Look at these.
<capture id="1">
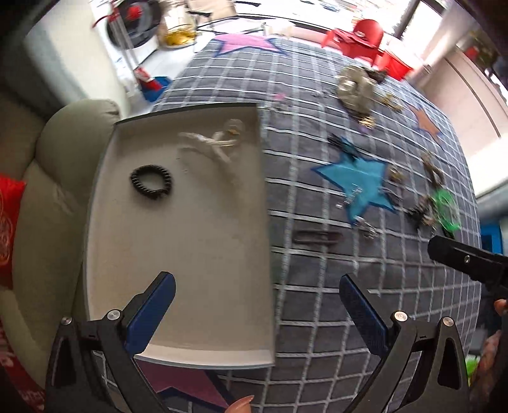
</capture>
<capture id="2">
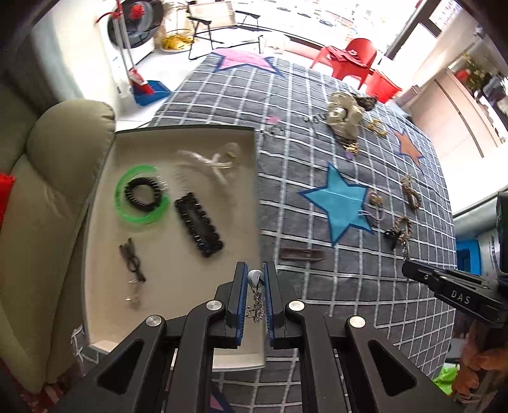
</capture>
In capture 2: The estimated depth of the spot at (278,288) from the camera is 3.7 inches.
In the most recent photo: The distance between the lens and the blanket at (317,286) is 9.2 inches.
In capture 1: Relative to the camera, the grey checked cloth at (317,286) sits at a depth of 7.9 inches.
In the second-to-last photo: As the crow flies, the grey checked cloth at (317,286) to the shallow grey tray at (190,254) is 5.6 inches.
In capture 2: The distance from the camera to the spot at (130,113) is 36.0 inches.
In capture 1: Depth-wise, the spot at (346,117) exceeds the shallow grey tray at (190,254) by 2.9 inches.
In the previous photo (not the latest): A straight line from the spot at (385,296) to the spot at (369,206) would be 4.8 inches long.
